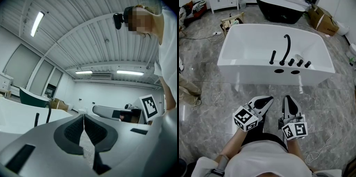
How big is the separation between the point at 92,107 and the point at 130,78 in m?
3.00

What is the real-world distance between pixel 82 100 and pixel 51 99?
2140 mm

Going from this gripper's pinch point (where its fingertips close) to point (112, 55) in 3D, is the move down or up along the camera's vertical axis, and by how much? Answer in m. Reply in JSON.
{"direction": "up", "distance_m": 1.353}

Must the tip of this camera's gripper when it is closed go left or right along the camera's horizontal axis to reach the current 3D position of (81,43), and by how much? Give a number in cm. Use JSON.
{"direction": "left", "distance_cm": 21.0}

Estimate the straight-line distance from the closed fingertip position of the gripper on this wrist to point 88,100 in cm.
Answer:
358.8

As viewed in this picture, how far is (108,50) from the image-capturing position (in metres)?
1.63

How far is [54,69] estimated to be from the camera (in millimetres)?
2959

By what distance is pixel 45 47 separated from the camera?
173.7 centimetres

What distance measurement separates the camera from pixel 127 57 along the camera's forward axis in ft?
5.30

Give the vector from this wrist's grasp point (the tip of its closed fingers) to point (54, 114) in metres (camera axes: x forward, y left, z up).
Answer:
(0.912, 0.805, -0.590)

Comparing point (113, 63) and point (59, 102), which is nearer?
point (113, 63)

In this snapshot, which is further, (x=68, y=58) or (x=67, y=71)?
(x=67, y=71)

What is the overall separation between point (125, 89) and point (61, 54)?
417.9cm

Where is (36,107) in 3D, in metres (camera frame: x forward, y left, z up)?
(0.697, 1.000, -0.372)

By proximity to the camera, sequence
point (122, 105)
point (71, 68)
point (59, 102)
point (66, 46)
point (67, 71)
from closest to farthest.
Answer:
1. point (66, 46)
2. point (59, 102)
3. point (122, 105)
4. point (71, 68)
5. point (67, 71)

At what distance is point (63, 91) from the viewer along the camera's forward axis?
3.76 meters

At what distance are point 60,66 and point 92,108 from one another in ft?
11.67

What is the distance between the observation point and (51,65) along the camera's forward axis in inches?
108.57

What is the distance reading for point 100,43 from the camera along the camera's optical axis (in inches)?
57.33

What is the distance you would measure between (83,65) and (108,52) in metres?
1.49

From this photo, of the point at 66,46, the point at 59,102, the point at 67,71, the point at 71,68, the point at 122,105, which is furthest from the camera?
the point at 67,71

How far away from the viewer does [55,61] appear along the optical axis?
2732mm

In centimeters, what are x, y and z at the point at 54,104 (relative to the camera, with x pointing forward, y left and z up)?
(236.5, 181.5, -86.5)

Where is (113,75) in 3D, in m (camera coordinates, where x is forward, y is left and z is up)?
(3.017, -1.559, 0.788)

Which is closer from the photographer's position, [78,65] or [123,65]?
[123,65]

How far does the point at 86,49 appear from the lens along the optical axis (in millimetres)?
1831

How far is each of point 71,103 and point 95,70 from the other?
3.04 metres
